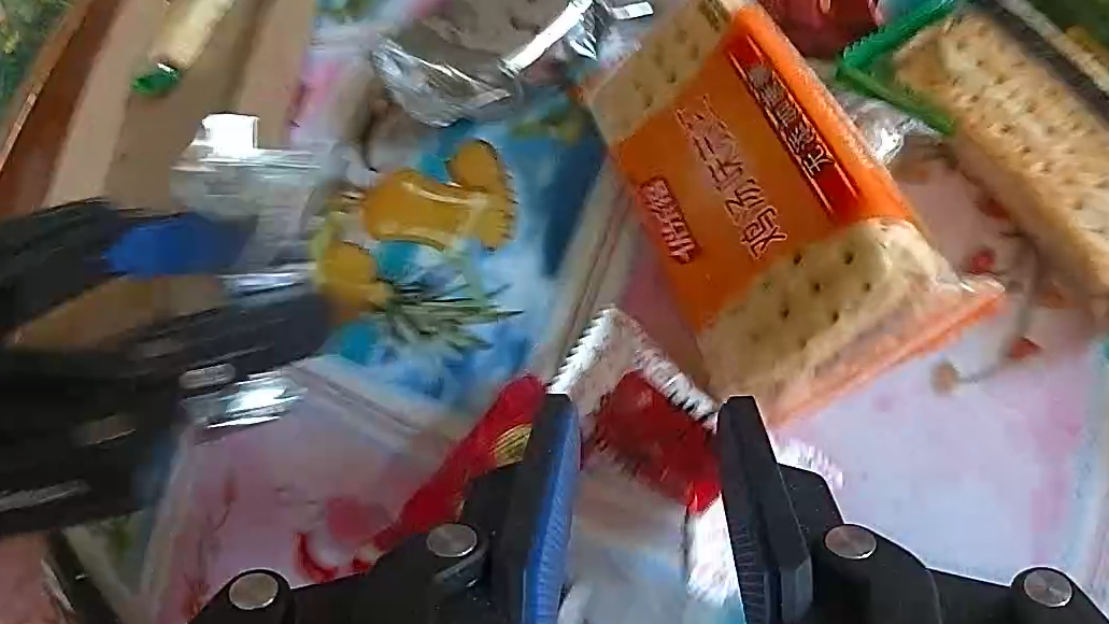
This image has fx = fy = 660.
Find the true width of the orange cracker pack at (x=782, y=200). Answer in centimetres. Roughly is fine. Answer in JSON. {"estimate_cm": 6}
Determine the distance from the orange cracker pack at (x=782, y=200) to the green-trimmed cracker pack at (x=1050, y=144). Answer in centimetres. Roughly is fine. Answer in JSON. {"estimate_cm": 7}
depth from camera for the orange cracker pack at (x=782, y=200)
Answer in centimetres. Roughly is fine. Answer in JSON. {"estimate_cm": 14}
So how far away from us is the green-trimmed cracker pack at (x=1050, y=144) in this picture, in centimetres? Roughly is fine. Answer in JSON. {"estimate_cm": 14}
